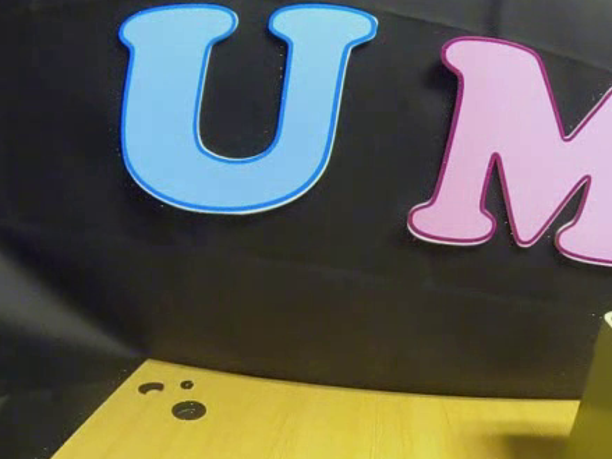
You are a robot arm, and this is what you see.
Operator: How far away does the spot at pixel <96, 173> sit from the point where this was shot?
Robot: around 22.7 inches
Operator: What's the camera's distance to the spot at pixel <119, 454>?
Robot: around 18.6 inches
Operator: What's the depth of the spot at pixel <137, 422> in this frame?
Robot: around 21.6 inches
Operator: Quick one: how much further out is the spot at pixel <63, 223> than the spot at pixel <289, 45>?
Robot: around 4.3 inches
